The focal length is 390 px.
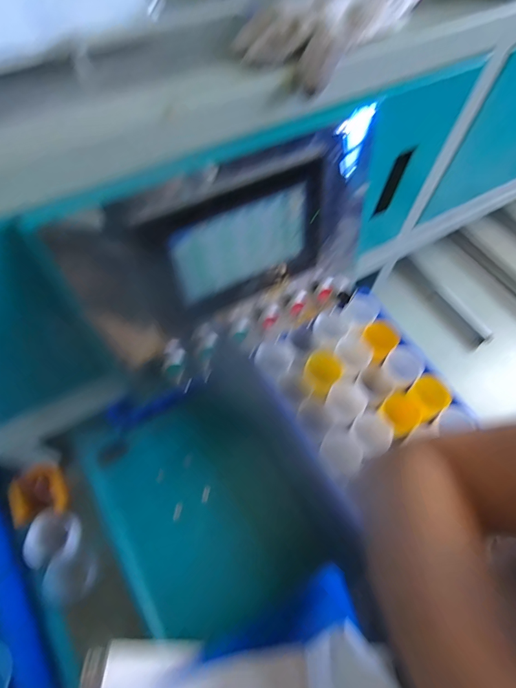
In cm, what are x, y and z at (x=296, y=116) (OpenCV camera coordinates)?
(3.4, -20.4, 34.5)

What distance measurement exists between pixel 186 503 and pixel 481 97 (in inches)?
28.99

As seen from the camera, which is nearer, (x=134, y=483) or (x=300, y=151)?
(x=300, y=151)

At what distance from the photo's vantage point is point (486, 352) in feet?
2.884

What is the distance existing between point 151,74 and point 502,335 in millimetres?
886

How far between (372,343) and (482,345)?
0.360 m

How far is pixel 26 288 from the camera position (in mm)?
342

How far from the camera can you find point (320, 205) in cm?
43.2

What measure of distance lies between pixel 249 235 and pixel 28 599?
60.3 cm

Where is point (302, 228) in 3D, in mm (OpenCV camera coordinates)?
(51, -133, 443)

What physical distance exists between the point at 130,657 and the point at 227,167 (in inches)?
14.13

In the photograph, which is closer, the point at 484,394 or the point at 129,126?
the point at 129,126

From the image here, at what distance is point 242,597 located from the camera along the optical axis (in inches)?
23.46

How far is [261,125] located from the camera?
343 mm

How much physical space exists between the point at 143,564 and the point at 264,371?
1.155ft

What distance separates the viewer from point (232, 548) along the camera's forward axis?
63.5 centimetres

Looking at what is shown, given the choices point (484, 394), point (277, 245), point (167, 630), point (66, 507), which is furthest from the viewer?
point (484, 394)

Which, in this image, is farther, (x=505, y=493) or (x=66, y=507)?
(x=66, y=507)

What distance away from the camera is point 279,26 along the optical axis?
0.330m

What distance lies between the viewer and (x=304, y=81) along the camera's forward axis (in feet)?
1.082

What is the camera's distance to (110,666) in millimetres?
196

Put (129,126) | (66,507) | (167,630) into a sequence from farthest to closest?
(66,507), (167,630), (129,126)

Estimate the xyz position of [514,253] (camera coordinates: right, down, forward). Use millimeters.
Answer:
(655, -230, 986)
